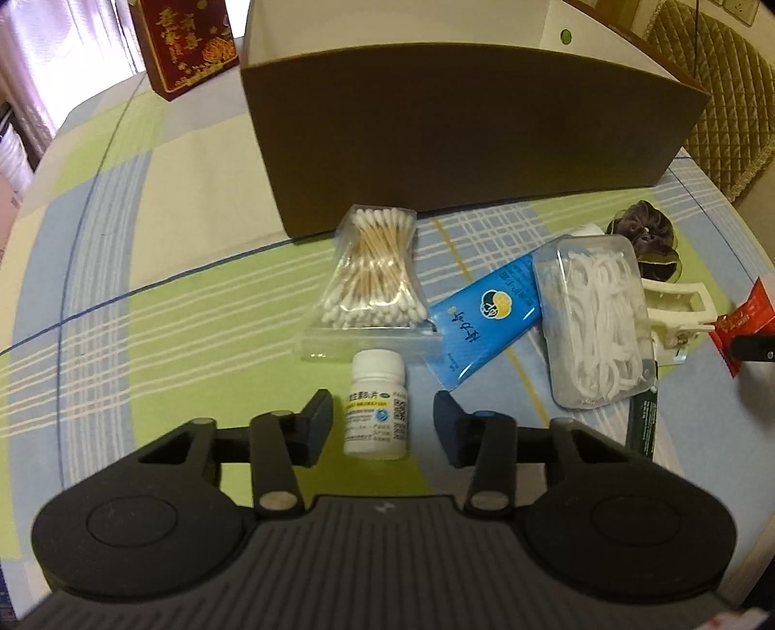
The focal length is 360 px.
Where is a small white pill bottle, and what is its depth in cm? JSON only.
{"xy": [375, 404], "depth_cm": 14.8}
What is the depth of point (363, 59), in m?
0.12
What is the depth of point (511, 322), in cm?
18.6
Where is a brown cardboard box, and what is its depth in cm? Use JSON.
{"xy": [455, 130], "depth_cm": 17.3}
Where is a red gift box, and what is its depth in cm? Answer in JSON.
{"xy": [186, 41], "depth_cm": 27.0}
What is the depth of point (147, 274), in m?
0.21
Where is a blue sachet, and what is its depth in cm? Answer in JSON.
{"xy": [484, 319], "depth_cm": 18.9}
